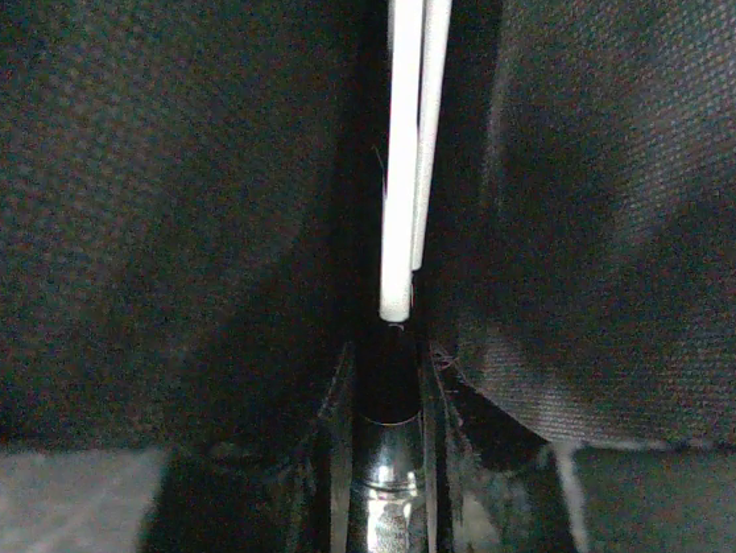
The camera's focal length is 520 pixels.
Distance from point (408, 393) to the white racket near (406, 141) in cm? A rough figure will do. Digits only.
6
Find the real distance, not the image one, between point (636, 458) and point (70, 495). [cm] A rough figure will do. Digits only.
4
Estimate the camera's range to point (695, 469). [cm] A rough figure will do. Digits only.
3
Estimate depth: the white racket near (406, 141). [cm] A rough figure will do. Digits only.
12
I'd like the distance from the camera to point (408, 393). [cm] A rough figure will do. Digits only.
14
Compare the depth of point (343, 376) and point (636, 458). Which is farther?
point (343, 376)
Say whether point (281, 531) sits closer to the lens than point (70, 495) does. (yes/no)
No
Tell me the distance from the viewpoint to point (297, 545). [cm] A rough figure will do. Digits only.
8
